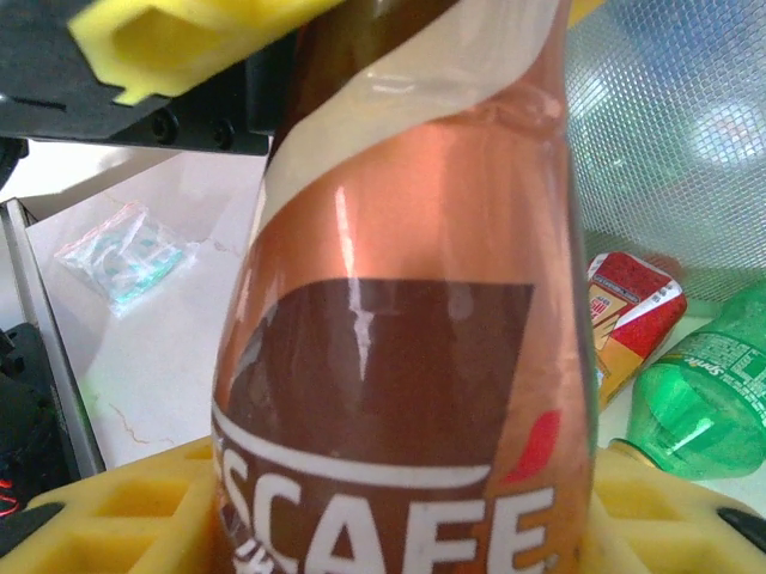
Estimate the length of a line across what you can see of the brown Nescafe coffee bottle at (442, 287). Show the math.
Physical span ≈ 4.2 cm
Edge pixels: (238, 287), (583, 287)
Span in pixels = 583 - 238 = 345 px
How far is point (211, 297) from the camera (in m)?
0.375
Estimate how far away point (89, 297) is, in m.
0.394
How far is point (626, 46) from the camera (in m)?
0.216
